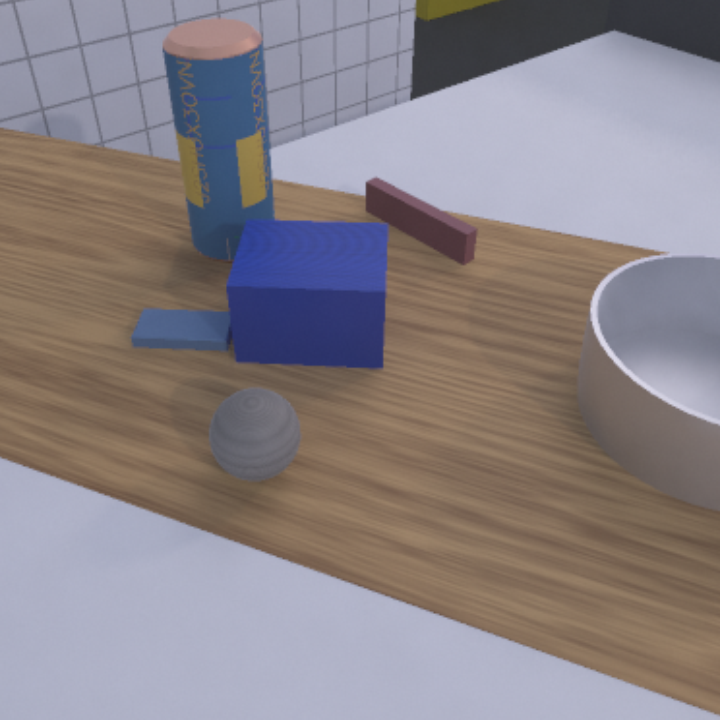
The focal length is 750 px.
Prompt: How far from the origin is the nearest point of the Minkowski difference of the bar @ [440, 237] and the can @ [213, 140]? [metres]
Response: around 0.066 m

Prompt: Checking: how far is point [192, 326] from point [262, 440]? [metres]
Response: around 0.115 m

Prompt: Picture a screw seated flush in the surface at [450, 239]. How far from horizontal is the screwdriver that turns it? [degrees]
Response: around 1°

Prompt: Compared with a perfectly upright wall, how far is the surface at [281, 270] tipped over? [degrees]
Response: around 90°

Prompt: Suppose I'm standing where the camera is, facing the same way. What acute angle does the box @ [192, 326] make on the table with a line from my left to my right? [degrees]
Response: around 3°

